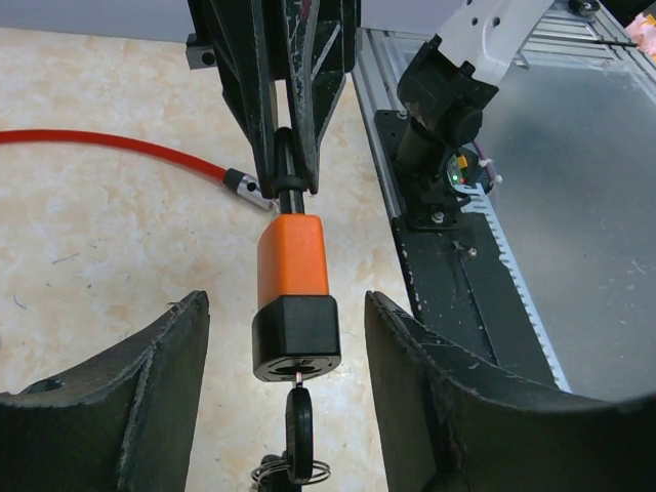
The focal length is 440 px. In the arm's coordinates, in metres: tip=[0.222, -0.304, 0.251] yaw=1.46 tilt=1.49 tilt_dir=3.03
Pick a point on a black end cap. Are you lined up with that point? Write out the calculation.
Black end cap: pixel (297, 337)
Where the gripper would land if lowered vertically: (286, 303)
Offset right in the picture: about 0.000 m
Offset up in the picture: about -0.026 m
Picture right, in the arm's axes = (cos(yaw), sin(yaw)) = (cos(1.46), sin(1.46)) = (0.111, 0.994)
Picture up, in the arm's axes = (-sin(yaw), cos(yaw)) = (-0.994, 0.111)
Move = offset right * picture right + offset up * picture up = 0.000 * (0.111, 0.994) + (-0.026) * (-0.994, 0.111) = (0.026, -0.003) m
Goal = tip + move = (0.222, -0.304) + (0.026, -0.003) = (0.248, -0.307) m
Distance to move = sqrt(0.026^2 + (-0.003)^2) = 0.026 m
Lined up (within 0.02 m)? 0.026 >= 0.02, so no
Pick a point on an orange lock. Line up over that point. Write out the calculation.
Orange lock: pixel (292, 261)
Where the gripper would land if lowered vertically: (286, 303)
Offset right in the picture: about -0.001 m
Offset up in the picture: about -0.005 m (measured in the arm's xy plane; from this camera angle, the point appears above the landing spot)
Picture right, in the arm's axes = (cos(yaw), sin(yaw)) = (cos(1.46), sin(1.46)) = (0.111, 0.994)
Picture up, in the arm's axes = (-sin(yaw), cos(yaw)) = (-0.994, 0.111)
Move = offset right * picture right + offset up * picture up = -0.001 * (0.111, 0.994) + (-0.005) * (-0.994, 0.111) = (0.005, -0.002) m
Goal = tip + move = (0.222, -0.304) + (0.005, -0.002) = (0.227, -0.306) m
Distance to move = sqrt(0.005^2 + (-0.002)^2) = 0.005 m
Lined up to begin with (within 0.02 m)? 0.005 < 0.02, so yes
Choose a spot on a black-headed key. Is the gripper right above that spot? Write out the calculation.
Black-headed key: pixel (300, 429)
Where the gripper would land if lowered vertically: (286, 303)
Offset right in the picture: about 0.003 m
Offset up in the picture: about -0.044 m
Picture right, in the arm's axes = (cos(yaw), sin(yaw)) = (cos(1.46), sin(1.46)) = (0.111, 0.994)
Picture up, in the arm's axes = (-sin(yaw), cos(yaw)) = (-0.994, 0.111)
Move = offset right * picture right + offset up * picture up = 0.003 * (0.111, 0.994) + (-0.044) * (-0.994, 0.111) = (0.044, -0.002) m
Goal = tip + move = (0.222, -0.304) + (0.044, -0.002) = (0.266, -0.306) m
Distance to move = sqrt(0.044^2 + (-0.002)^2) = 0.044 m
Lined up (within 0.02 m)? 0.044 >= 0.02, so no
